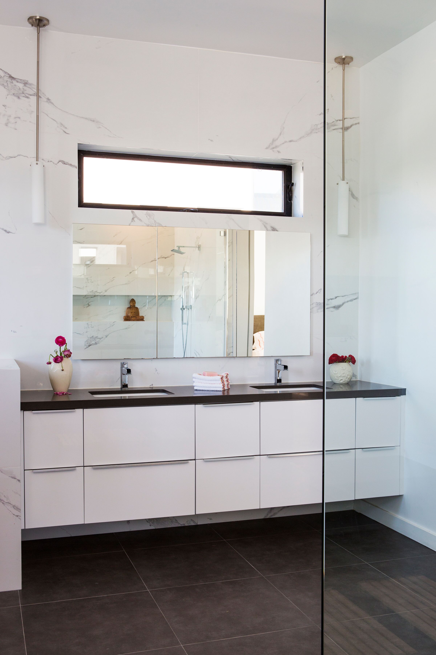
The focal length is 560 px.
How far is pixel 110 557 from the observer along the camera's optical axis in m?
3.05

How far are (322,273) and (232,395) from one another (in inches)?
49.0

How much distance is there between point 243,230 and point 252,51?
3.79ft

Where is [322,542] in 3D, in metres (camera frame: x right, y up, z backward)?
(0.25, -0.52, -1.36)

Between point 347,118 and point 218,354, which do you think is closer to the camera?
point 347,118

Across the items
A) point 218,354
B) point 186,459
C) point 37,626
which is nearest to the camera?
point 37,626

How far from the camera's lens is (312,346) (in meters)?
3.89

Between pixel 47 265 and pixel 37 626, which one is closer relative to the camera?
pixel 37 626

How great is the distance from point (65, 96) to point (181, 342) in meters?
1.65

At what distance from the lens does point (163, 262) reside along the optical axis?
358cm

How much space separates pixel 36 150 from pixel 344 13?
2454 millimetres

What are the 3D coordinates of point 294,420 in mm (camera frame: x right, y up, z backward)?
(452, -551, -3340)

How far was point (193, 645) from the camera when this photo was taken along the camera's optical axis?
2168mm

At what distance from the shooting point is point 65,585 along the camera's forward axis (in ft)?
8.81

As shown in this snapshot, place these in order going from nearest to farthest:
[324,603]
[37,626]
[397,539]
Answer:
[397,539] < [324,603] < [37,626]

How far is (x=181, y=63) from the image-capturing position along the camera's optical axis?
3.59 meters

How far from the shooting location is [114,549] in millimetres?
3166

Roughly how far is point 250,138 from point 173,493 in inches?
91.4

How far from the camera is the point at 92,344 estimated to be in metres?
3.45

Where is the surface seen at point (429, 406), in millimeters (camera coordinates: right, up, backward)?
(436, -163, -1161)

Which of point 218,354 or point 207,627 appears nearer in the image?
point 207,627

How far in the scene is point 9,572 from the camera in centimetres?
263

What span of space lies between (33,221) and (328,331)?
8.07 feet
